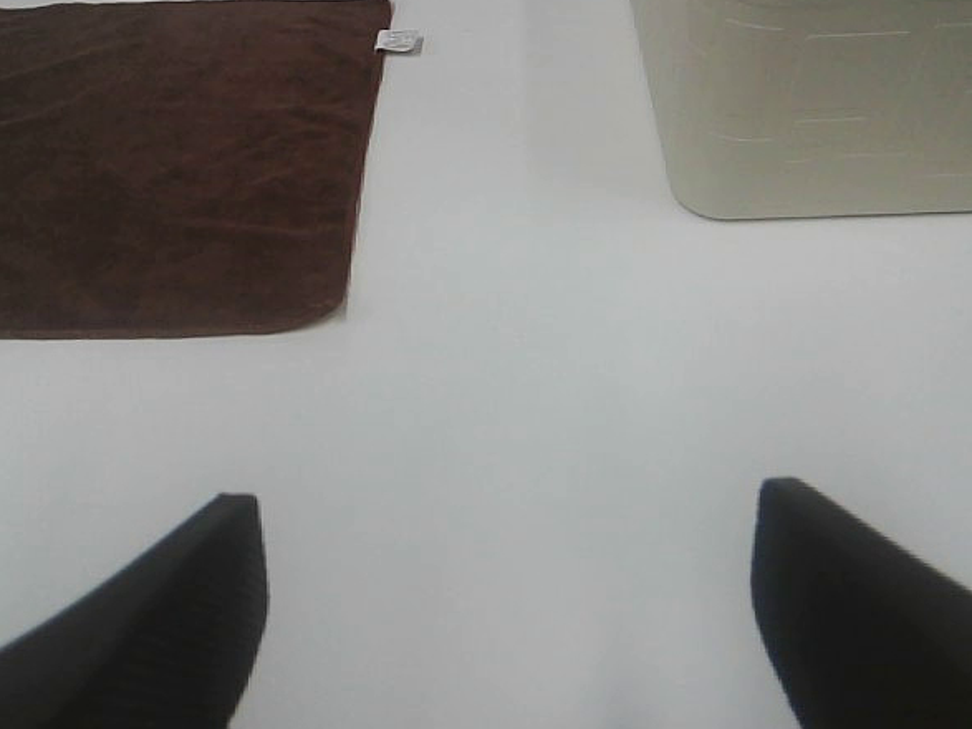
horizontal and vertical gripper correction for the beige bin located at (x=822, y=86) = right 0.165 m, up 0.038 m
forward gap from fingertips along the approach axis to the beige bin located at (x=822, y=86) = 0.322 m
